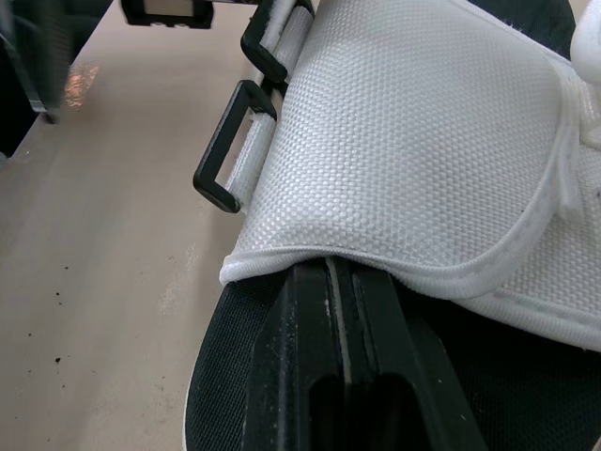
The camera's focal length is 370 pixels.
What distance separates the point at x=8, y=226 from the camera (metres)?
Looks like 0.167 m.
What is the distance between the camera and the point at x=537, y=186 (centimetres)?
Its depth is about 8.8 cm.
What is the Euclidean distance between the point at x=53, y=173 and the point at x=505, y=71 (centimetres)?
I get 20.5 cm.
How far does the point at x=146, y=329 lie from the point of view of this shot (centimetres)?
Around 12.4 cm.
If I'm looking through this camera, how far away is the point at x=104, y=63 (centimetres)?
It's roughly 24.2 cm from the lens.
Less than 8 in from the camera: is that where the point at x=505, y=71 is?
yes
